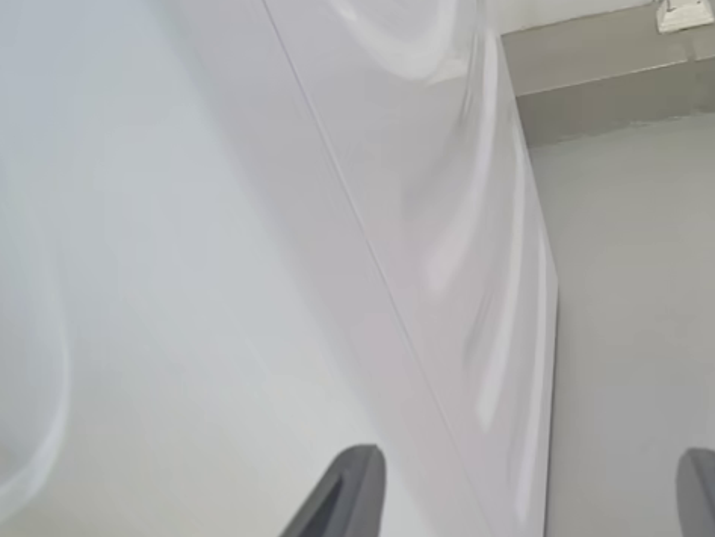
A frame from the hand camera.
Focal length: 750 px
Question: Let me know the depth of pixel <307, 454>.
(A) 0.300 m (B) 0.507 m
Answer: (A)

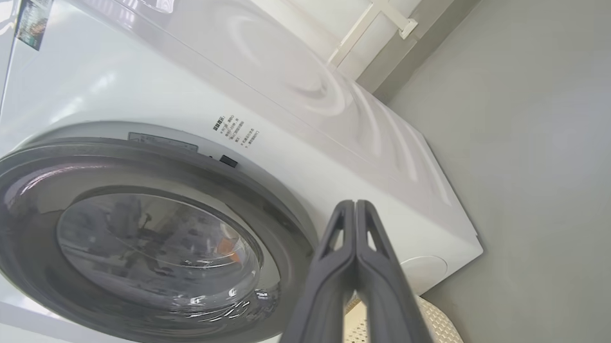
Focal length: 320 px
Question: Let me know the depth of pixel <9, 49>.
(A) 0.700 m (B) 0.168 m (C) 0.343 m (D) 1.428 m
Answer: (C)

